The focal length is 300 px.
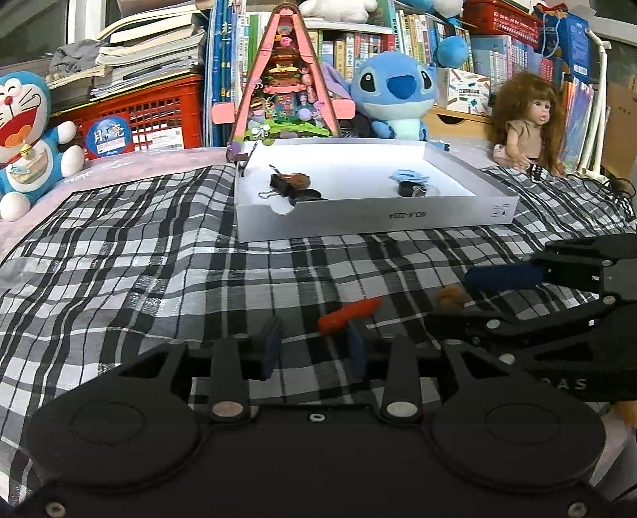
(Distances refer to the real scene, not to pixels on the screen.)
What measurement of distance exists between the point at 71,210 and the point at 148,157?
188mm

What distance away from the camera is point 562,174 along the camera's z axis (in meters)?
0.460

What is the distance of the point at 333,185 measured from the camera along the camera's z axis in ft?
1.108

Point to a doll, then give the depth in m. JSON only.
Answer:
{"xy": [525, 124], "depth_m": 0.466}

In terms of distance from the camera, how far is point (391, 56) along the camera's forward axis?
1.279 feet

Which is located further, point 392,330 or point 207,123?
point 207,123

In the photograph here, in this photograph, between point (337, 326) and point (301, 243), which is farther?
point (301, 243)

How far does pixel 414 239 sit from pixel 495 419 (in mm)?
212

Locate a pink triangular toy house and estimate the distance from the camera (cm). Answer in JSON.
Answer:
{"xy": [284, 80], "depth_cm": 38.6}

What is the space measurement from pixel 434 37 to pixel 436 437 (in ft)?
2.338

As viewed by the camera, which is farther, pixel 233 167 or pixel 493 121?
pixel 493 121

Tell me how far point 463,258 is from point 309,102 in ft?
1.064

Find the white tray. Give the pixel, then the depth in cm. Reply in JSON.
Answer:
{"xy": [398, 219], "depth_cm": 25.2}

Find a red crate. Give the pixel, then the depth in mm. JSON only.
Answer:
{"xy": [159, 116], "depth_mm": 429}

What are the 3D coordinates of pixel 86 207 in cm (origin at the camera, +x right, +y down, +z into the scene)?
(-28.7, -5.4, 28.6)

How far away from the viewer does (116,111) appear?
40.4cm

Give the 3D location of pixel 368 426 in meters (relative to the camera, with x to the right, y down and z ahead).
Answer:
(0.011, 0.037, 0.054)

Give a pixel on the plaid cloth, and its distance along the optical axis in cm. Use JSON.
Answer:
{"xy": [139, 271], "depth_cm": 20.2}

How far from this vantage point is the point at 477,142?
0.559 metres

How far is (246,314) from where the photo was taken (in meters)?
0.173

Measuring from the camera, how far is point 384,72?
388 millimetres

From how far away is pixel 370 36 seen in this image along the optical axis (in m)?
0.462

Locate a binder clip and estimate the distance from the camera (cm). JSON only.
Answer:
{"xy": [283, 185], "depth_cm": 30.7}
